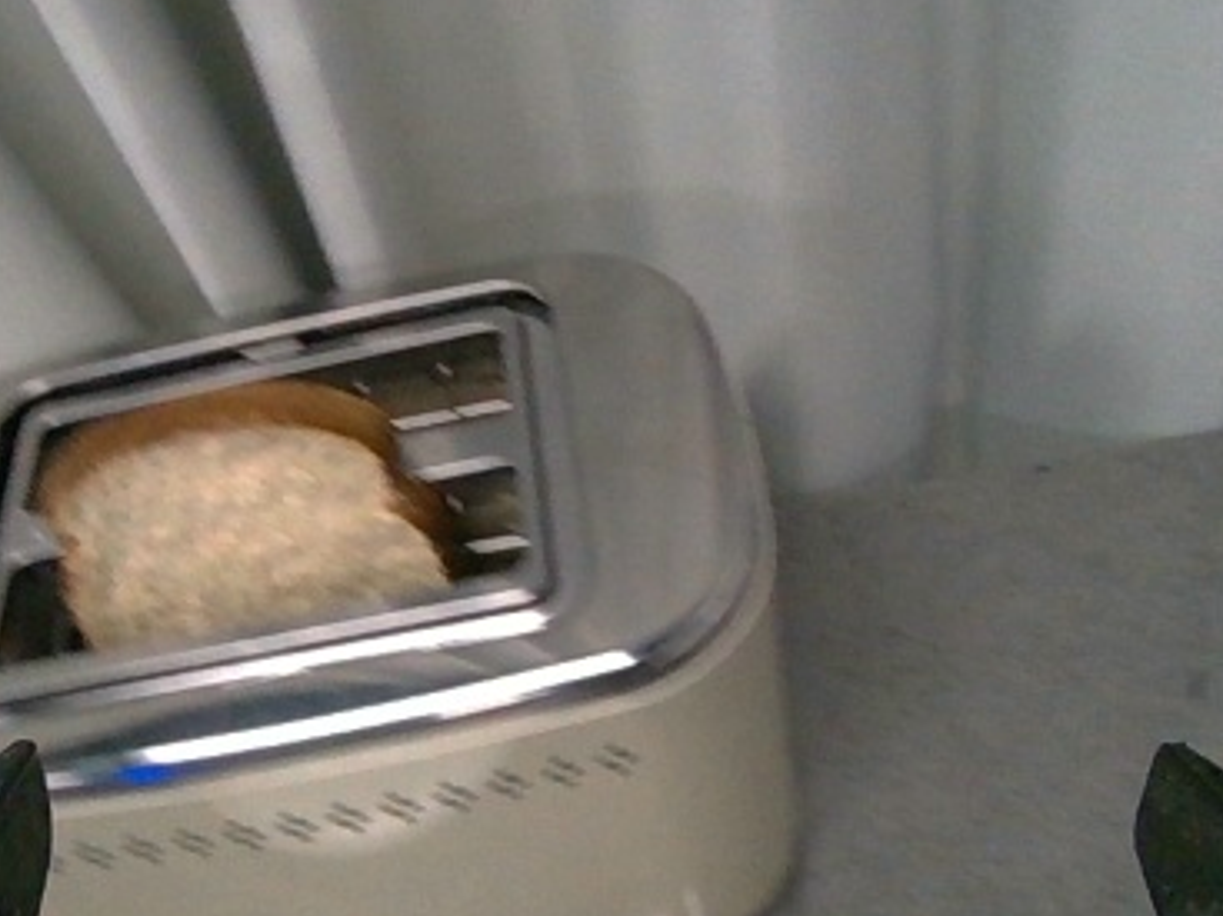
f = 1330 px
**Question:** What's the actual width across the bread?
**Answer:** I'd put it at 6.0 centimetres.

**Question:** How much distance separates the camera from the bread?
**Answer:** Roughly 32.7 centimetres.

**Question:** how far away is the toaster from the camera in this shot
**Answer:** The toaster sits about 31.7 centimetres away.

